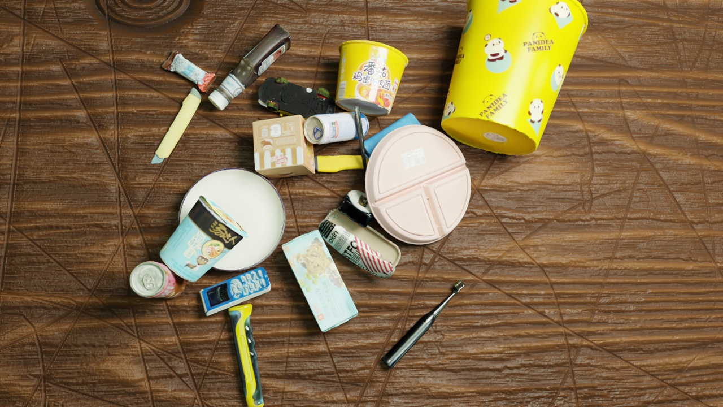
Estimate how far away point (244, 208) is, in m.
0.944
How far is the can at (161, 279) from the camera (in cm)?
87.7
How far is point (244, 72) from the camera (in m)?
0.977
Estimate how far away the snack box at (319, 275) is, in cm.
95.2
